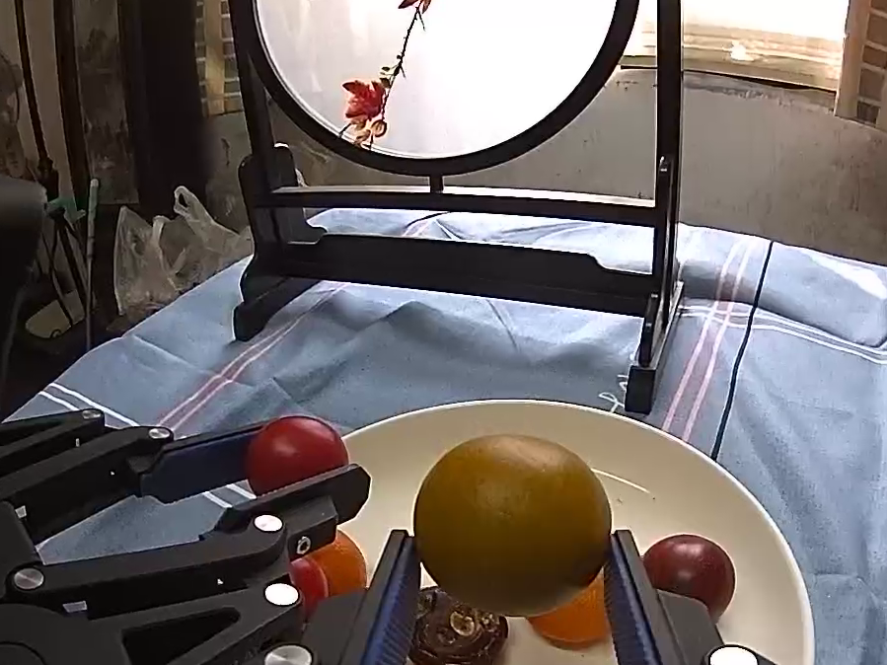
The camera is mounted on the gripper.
Query: How far away does the dark red round fruit @ x=687, y=565 sit from the point where this was shot?
Result: 22.3cm.
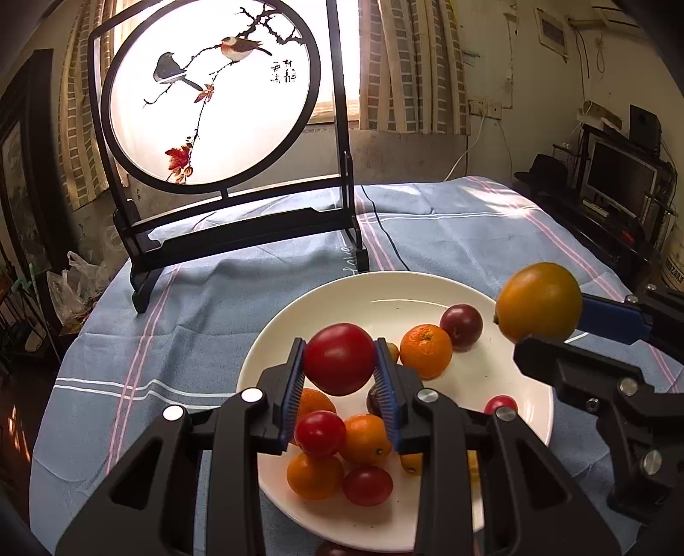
Query: How far away does the red tomato @ x=338, y=359 sit from the point where this was shot?
Result: 10.0cm.
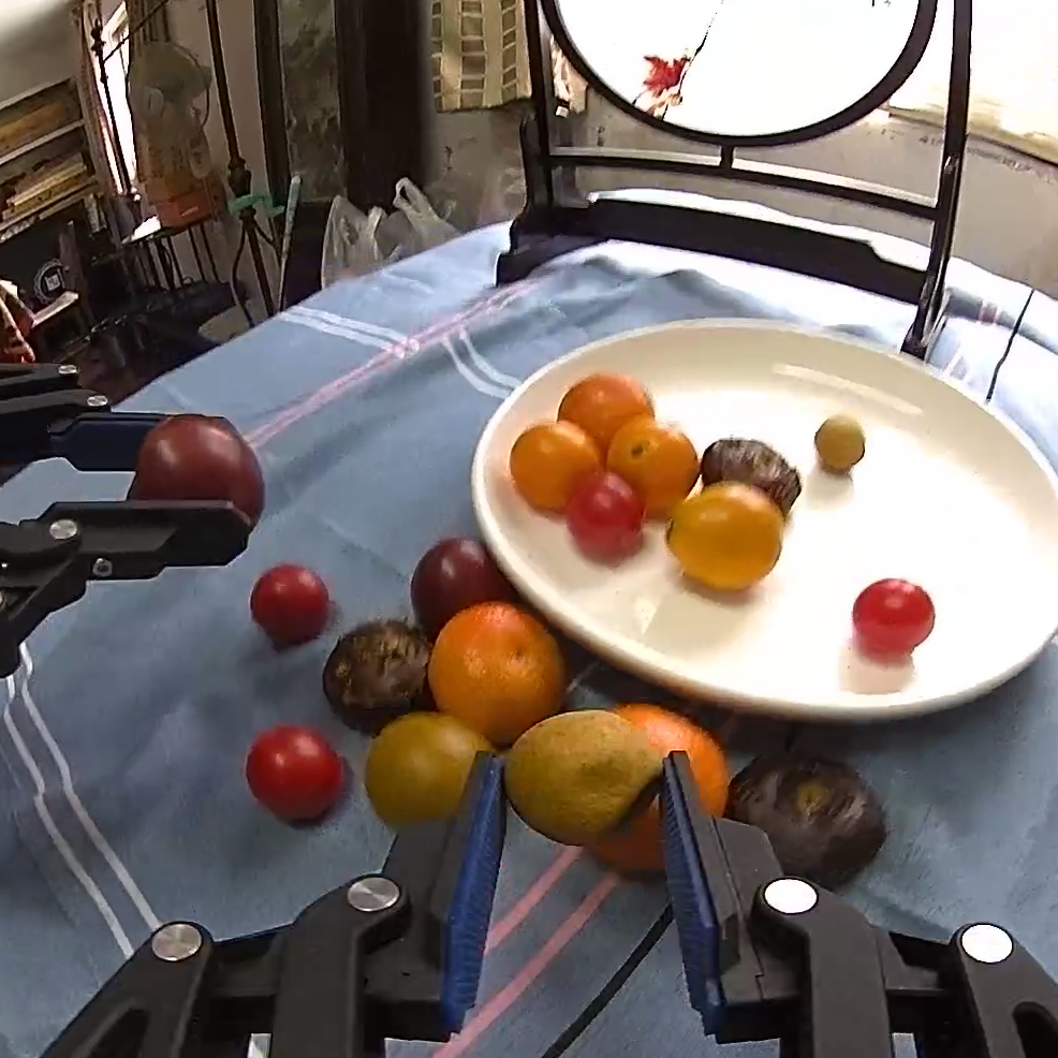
Query: How far away does the tomato @ x=892, y=612 sit from the point where this was shot?
Result: 20.1cm.
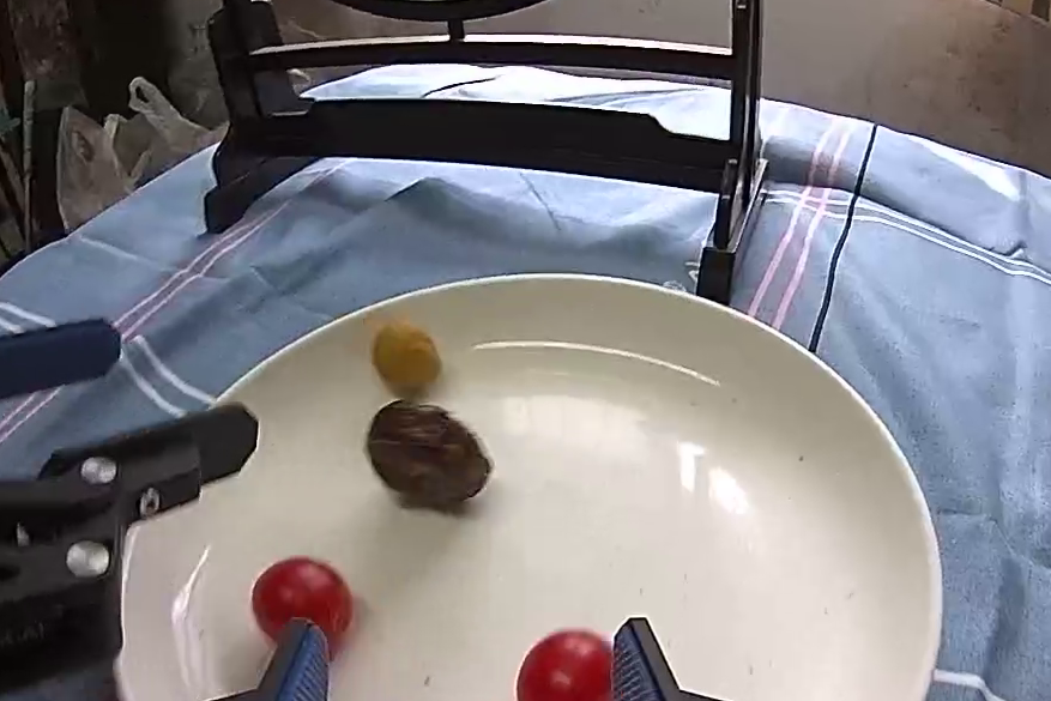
Query: How far away does the dark brown wrinkled fruit @ x=423, y=453 sit from the point where this was shot?
Result: 23.8cm.
